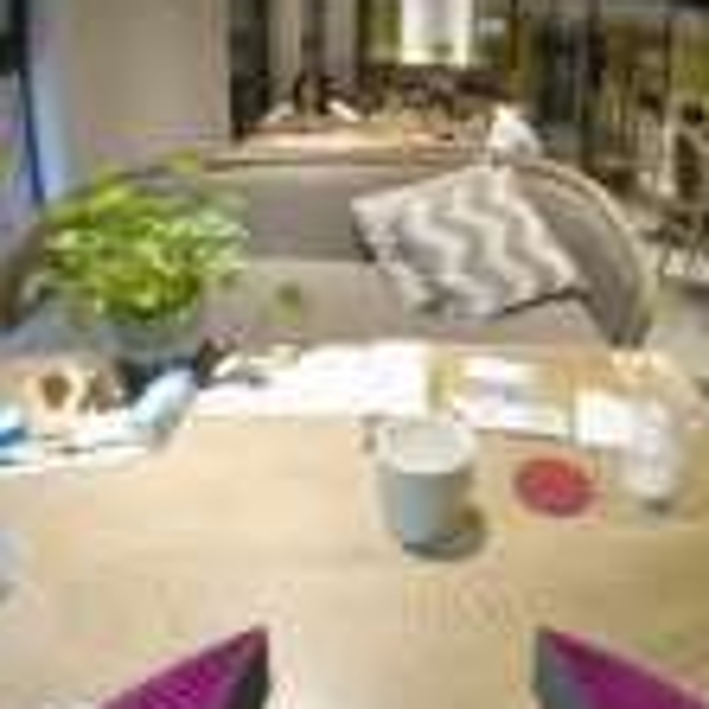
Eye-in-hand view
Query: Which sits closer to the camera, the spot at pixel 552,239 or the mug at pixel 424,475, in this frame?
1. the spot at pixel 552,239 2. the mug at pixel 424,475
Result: 2.
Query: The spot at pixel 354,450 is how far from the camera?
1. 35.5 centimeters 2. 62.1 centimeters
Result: 2.
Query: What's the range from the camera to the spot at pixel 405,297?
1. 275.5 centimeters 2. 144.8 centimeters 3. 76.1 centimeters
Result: 2.
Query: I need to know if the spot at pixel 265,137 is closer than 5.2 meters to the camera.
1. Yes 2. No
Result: 1.
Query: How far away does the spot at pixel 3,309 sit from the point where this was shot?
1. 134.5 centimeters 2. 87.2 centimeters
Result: 1.
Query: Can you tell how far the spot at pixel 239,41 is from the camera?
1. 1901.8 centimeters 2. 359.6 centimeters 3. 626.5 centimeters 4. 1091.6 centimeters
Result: 2.
